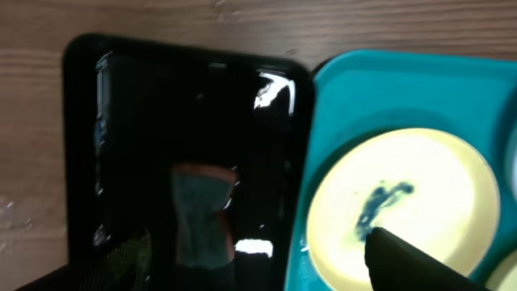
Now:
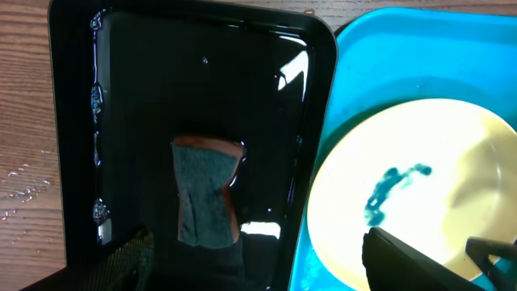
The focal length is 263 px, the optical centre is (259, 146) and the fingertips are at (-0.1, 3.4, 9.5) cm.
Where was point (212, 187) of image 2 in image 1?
[209, 210]
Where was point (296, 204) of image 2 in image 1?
[286, 221]
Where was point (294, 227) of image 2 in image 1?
[284, 243]
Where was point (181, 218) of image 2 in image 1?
[180, 241]
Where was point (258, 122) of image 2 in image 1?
[248, 149]
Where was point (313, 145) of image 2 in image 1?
[298, 168]
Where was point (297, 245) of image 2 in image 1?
[289, 260]
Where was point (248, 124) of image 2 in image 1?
[240, 151]
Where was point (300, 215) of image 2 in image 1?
[290, 232]
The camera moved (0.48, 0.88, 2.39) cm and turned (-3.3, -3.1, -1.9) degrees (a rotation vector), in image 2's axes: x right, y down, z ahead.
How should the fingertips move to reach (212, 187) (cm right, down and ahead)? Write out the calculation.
Same point in image 1: (209, 210)
Lens distortion: small
Corrected for the turn = (209, 210) rotated by (3.3, 3.1, 1.9) degrees = (222, 192)
Disparity in x = 222 - 212 = 10 px
Pixels from centre = 222 - 259 = -37 px
Depth = (focal length · move right - pixels from centre · move ahead) / disparity = (263 · 0.48 - (-37) · 2.39) / 10 = (126.24 - (-88.43)) / 10 = 214.67 / 10 = 21.5 cm
Right of the camera = (x - centre x) · depth / focal length = (212 - 259) · 21.5 / 263 = -3.8 cm
Down from the camera = (y - centre y) · depth / focal length = (187 - 146) · 21.5 / 263 = 3.4 cm
From the fingertips = (right, down, depth) - fingertips = (-3.8, 3.4, 21.5) - (-0.1, 3.4, 9.5) = (-3.7, 0.0, 12.0) cm
Between the fingers? no
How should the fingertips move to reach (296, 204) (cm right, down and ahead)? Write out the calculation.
Same point in image 1: (286, 221)
Lens distortion: small
Corrected for the turn = (286, 221) rotated by (3.3, 3.1, 1.9) degrees = (298, 206)
Disparity in x = 298 - 296 = 2 px, too small to triangulate
Estimated depth ≈ 23.0 cm
Right of the camera = (x - centre x) · depth / focal length = (296 - 259) · 23.0 / 263 = 3.2 cm
Down from the camera = (y - centre y) · depth / focal length = (204 - 146) · 23.0 / 263 = 5.1 cm
From the fingertips = (right, down, depth) - fingertips = (3.2, 5.1, 23.0) - (-0.1, 3.4, 9.5) = (3.3, 1.7, 13.5) cm
Between the fingers? no
